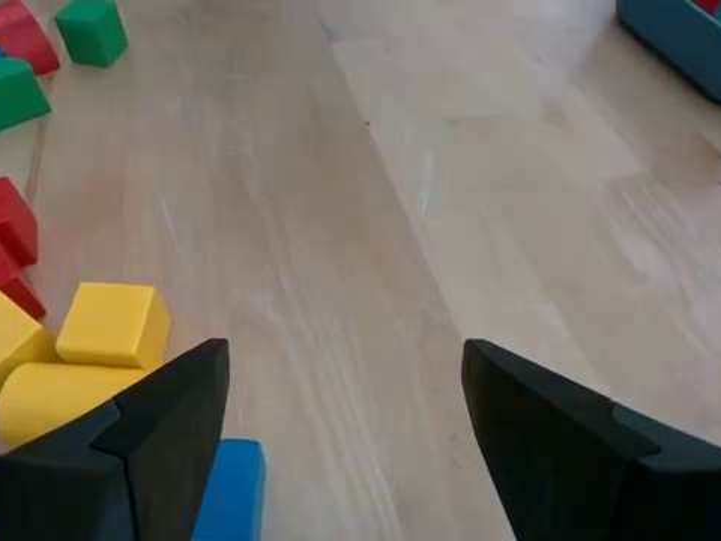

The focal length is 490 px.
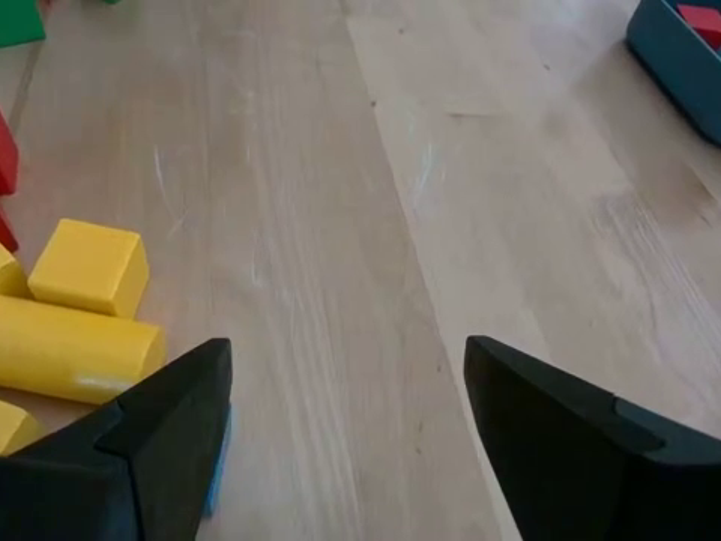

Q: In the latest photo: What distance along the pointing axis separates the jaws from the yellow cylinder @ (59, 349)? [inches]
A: About 1.6 in.
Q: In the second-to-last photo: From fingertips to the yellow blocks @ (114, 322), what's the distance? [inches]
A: My estimate: 4.1 in.
